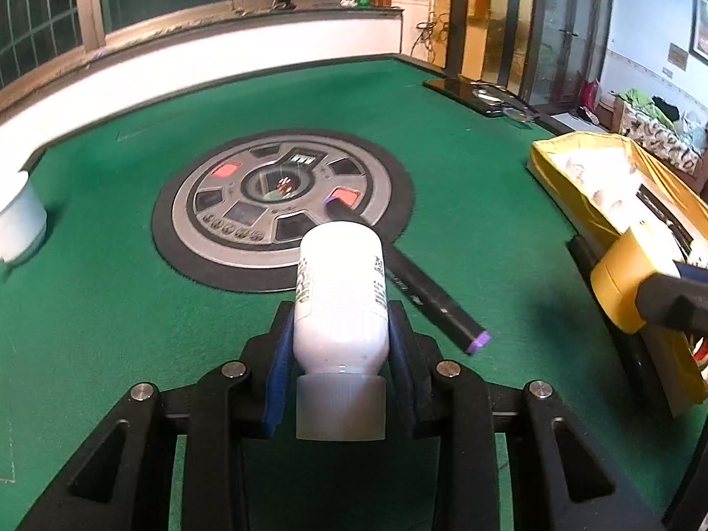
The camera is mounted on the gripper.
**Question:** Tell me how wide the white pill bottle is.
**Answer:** 3.1 cm

